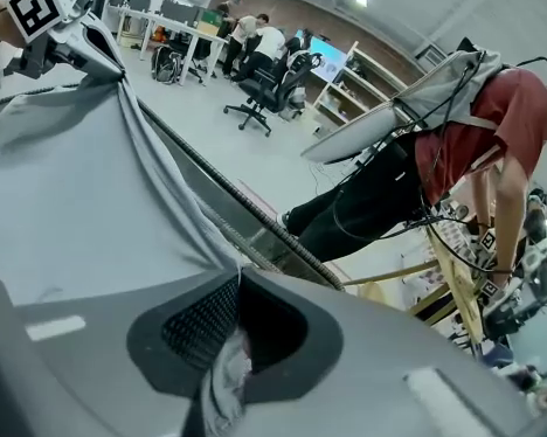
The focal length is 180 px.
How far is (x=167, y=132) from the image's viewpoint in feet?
1.139

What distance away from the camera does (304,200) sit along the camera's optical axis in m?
1.669

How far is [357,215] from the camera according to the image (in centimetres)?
68.5

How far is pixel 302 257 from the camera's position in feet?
1.227

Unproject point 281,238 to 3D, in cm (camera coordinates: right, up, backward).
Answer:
(1.6, -4.3, -37.6)

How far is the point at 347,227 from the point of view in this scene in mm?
715

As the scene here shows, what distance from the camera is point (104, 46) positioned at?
103mm

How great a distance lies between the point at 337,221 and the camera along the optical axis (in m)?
0.735

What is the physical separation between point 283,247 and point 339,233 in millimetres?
451

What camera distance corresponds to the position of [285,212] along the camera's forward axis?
4.737ft

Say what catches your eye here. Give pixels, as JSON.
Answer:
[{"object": "pants", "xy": [56, 195]}]

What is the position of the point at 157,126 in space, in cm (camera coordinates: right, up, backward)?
(-28.7, 22.2, -33.8)
